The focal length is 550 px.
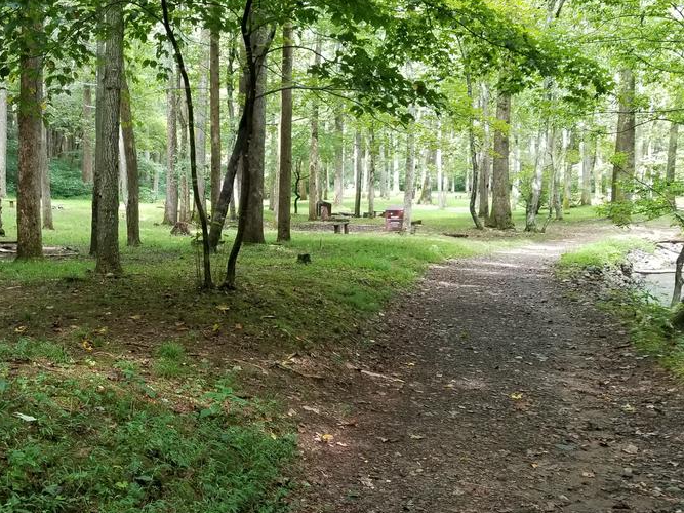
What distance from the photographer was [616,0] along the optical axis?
11083 millimetres

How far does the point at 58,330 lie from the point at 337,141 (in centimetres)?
2598

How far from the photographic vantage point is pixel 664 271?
53.0 ft

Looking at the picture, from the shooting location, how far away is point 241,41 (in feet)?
62.2

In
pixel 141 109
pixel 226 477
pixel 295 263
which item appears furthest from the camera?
pixel 141 109

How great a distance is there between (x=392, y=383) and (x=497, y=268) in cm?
930

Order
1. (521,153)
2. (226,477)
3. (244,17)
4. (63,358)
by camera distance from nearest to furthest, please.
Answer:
(226,477) < (63,358) < (244,17) < (521,153)

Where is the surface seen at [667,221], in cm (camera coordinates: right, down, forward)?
(1666, -181, 2847)

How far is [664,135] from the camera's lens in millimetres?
42208

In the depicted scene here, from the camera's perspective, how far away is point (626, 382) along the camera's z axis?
652cm

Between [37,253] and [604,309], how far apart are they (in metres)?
10.7

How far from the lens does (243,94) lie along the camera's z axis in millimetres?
13593

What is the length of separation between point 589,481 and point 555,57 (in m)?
5.57

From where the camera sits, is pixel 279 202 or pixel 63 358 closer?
pixel 63 358

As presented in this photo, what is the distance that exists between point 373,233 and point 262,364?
17.0m

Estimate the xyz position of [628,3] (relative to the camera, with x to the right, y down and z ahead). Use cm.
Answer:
(584, -516, 1136)

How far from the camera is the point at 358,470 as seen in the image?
176 inches

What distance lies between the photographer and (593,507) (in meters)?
3.92

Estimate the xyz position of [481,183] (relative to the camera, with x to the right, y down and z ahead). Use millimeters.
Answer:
(7096, -3728, 28231)

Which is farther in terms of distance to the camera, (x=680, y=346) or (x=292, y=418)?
(x=680, y=346)

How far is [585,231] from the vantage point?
25.6 m

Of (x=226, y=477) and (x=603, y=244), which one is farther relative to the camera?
(x=603, y=244)

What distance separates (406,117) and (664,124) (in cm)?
4485
